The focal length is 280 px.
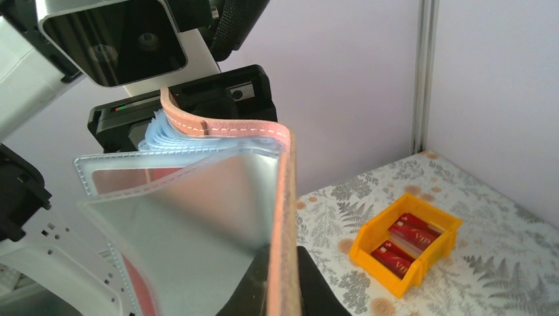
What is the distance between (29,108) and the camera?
232 millimetres

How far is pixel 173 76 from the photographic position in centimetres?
16.5

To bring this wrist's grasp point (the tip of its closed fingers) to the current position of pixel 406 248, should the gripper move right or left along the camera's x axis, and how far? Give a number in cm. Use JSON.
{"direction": "right", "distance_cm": 24.9}

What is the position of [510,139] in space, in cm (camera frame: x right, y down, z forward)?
(47.7, -4.4, 58.1)

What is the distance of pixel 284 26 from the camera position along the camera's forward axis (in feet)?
1.925

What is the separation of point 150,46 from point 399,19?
0.688 meters

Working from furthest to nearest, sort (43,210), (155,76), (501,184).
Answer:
(501,184) → (43,210) → (155,76)

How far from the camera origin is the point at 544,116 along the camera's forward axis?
50.5cm

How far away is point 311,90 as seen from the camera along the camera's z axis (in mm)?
675

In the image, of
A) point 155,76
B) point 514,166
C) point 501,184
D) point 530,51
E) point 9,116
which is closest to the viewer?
point 155,76

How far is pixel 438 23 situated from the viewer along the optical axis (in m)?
0.656

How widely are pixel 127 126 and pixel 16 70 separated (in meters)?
0.148

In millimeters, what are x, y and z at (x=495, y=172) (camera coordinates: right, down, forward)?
(493, 28, 643)

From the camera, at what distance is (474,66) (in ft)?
1.976

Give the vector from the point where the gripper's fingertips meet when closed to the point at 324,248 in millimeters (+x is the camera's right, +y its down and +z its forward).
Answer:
(94, 158, 522)

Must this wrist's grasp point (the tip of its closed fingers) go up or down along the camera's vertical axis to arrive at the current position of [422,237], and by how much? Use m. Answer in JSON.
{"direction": "down", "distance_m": 0.117}

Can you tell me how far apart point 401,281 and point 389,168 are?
0.382 m

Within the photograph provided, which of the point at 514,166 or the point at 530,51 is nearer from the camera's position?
the point at 530,51

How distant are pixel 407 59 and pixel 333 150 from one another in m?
0.294

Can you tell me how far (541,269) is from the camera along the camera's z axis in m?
0.491

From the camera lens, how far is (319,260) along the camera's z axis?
595 millimetres

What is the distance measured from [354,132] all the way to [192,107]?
0.675m

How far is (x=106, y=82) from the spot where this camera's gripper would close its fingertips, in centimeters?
11.1

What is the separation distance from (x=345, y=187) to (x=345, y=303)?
0.320 m

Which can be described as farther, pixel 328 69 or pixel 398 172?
pixel 398 172

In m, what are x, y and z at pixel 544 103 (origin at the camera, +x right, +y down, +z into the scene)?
(0.468, -0.101, 0.498)

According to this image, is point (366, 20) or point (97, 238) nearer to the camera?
point (366, 20)
